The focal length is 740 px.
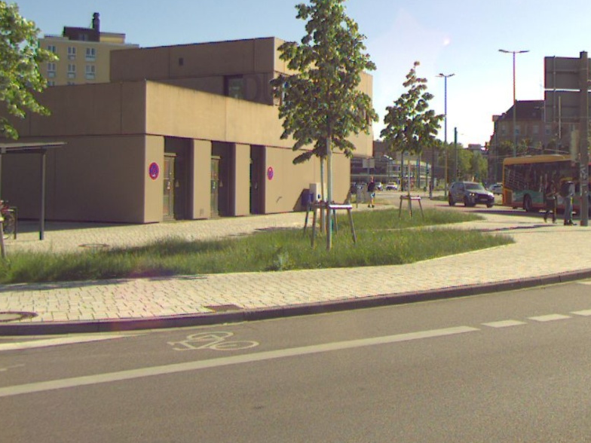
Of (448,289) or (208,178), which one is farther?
(208,178)

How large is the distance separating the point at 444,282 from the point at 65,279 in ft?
17.9

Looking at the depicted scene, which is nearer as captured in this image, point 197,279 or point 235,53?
point 197,279

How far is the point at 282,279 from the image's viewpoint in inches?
420

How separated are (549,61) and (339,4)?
1523cm

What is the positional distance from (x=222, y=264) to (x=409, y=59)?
16.6m

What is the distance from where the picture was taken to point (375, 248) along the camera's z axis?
13.6m

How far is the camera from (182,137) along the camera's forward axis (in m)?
27.0

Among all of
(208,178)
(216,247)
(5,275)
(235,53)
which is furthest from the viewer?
(235,53)

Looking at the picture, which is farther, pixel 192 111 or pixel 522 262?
pixel 192 111

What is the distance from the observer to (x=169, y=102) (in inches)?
1009

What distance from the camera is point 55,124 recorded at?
25.8 metres

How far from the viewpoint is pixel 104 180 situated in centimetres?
2498

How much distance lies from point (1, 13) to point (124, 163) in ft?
41.3

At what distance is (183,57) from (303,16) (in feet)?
69.5

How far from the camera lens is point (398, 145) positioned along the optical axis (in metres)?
27.1

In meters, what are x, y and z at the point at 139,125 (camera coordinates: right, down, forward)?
(-5.11, -3.05, 24.32)

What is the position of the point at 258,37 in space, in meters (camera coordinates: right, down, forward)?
(-1.67, -7.85, 32.42)

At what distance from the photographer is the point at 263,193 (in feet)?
105

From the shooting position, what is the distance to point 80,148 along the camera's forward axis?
83.2ft

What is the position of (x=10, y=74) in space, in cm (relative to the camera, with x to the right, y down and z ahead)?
(-480, -239, 1243)

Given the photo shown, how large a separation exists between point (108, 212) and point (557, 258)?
1634 centimetres

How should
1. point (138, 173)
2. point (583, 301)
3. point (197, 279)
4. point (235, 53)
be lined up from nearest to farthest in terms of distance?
point (583, 301) → point (197, 279) → point (138, 173) → point (235, 53)
